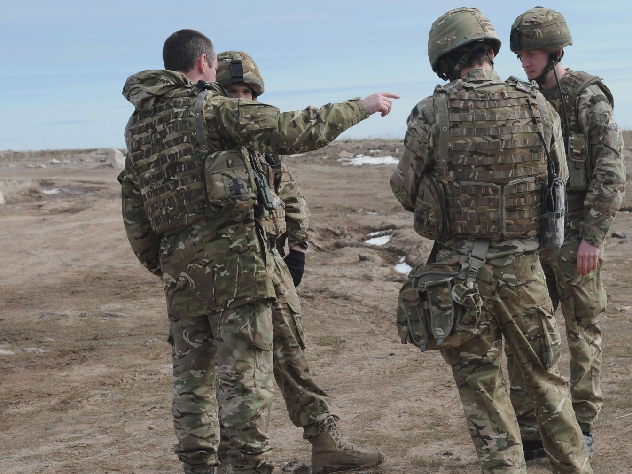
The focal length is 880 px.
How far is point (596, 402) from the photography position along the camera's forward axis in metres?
4.82

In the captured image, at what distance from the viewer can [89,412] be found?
6.92 m

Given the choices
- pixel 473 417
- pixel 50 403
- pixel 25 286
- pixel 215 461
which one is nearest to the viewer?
pixel 473 417

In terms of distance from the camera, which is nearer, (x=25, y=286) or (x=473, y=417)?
(x=473, y=417)

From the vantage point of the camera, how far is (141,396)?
7.22 meters

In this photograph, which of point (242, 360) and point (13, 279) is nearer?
point (242, 360)

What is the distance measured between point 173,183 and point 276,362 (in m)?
1.21

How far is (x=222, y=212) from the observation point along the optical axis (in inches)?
165

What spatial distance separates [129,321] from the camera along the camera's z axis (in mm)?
9720

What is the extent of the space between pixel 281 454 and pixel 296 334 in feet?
3.67

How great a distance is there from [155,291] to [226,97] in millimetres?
7148

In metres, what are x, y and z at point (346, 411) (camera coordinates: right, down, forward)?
(0.22, 1.29, 6.47)

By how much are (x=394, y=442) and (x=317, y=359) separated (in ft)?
8.41

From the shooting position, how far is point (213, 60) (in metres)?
4.40

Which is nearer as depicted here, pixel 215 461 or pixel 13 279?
pixel 215 461

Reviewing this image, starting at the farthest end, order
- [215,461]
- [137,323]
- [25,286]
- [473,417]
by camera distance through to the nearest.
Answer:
[25,286]
[137,323]
[215,461]
[473,417]

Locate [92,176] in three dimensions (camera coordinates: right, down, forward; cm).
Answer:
(-672, -182, 2709)

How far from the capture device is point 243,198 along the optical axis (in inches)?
161

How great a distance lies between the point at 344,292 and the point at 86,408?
14.0 ft

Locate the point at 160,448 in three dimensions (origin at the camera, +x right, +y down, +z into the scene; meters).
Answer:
(-1.02, 1.40, 5.87)

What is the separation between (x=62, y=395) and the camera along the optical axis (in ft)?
24.3

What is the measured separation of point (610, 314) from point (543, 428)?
5.22 meters

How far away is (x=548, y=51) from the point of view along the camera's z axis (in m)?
4.70
